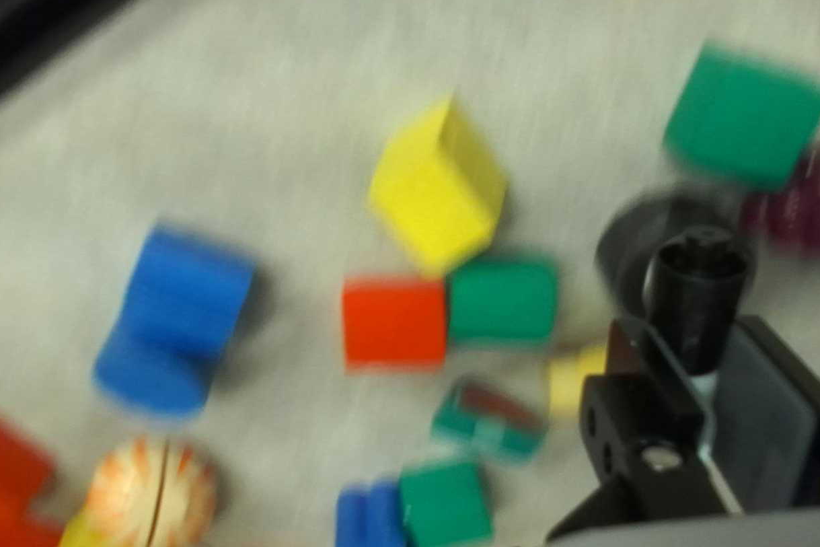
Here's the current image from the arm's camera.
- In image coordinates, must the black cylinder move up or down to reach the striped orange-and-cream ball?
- Down.
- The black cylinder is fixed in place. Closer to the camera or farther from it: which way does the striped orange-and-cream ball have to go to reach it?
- Closer.
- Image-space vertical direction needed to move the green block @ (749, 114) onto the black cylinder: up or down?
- Down.
